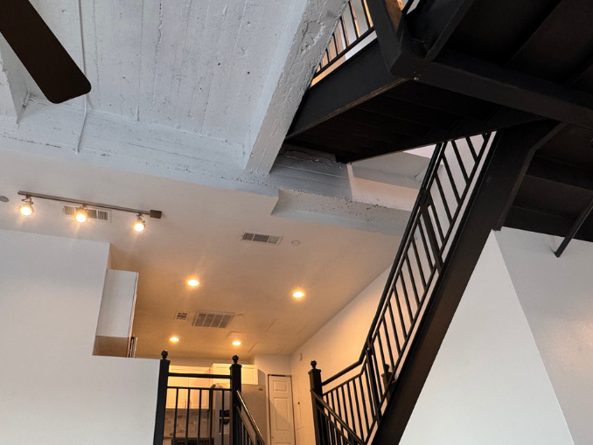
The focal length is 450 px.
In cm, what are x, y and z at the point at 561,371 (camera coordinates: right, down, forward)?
(146, 84, 250)

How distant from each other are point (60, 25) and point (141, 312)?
4455 millimetres

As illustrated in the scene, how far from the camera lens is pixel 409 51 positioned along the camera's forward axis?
2.05 m

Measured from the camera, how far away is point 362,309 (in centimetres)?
597

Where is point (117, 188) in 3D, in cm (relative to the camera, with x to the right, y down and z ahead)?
(-157, -28, 391)

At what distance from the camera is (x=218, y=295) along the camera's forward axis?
6054 millimetres

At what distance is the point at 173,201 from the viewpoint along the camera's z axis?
4088 mm

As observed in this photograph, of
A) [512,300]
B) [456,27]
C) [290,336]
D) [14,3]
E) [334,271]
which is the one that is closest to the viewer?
[14,3]

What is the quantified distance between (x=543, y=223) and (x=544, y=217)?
0.04m

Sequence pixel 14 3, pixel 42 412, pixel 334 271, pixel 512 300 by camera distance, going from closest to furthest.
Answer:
1. pixel 14 3
2. pixel 512 300
3. pixel 42 412
4. pixel 334 271

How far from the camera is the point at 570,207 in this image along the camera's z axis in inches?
128

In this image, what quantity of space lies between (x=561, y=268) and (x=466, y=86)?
1.53 metres

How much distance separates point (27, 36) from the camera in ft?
5.65

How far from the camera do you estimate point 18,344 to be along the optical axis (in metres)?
3.87

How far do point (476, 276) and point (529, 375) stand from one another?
743mm

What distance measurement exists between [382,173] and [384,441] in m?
2.70

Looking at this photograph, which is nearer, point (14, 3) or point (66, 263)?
point (14, 3)

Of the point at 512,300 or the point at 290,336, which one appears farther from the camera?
the point at 290,336

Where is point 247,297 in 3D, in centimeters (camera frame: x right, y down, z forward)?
(-69, 107, 611)

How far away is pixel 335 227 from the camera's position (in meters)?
4.72

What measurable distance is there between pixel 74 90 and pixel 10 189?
247cm

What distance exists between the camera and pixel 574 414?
2331 mm

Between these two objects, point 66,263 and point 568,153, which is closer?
point 568,153
